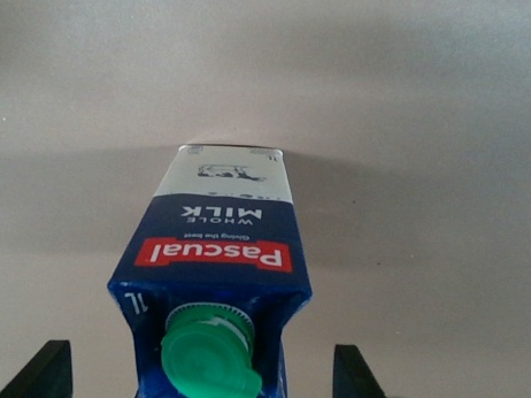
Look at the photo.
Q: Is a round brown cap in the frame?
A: no
